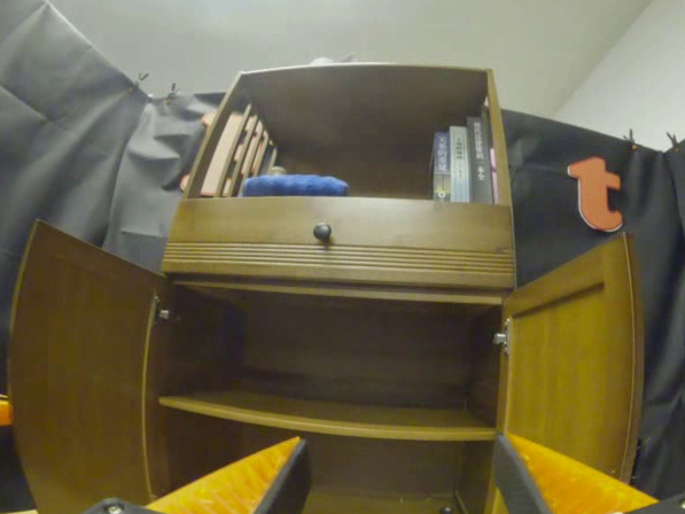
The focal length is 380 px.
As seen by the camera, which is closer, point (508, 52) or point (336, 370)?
point (336, 370)

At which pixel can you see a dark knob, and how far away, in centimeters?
[322,232], 53.4 centimeters

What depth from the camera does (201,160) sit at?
0.667m

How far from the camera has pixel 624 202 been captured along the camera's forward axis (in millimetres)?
923

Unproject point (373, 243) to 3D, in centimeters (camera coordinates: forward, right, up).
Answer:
(53.5, 4.5, 2.2)

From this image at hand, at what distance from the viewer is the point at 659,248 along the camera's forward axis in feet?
2.689

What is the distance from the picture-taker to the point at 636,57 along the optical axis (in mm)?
1280

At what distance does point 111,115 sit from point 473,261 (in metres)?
1.098

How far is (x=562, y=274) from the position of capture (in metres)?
0.306

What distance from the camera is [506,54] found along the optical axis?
1.955 meters

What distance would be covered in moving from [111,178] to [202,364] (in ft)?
2.173

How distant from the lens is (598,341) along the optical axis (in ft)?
0.759

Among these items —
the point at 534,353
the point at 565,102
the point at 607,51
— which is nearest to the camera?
the point at 534,353

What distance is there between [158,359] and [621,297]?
59.3 cm

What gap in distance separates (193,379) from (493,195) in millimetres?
667

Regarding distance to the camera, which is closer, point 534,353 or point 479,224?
point 534,353

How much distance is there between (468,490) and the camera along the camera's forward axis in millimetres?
553

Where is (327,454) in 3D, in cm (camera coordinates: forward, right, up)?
(73.0, -5.0, -50.9)
